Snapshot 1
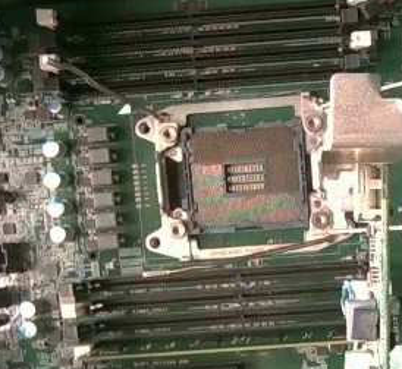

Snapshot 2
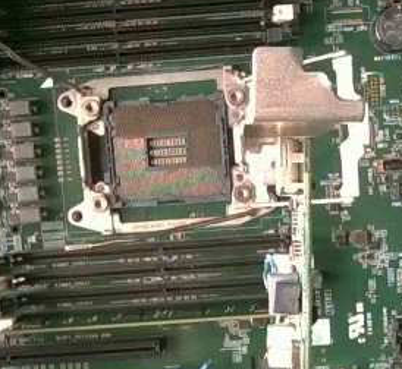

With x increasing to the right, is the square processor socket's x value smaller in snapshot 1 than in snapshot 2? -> No
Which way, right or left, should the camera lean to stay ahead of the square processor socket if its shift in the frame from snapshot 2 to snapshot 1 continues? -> Right
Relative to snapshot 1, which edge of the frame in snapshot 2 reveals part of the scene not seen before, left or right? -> Right
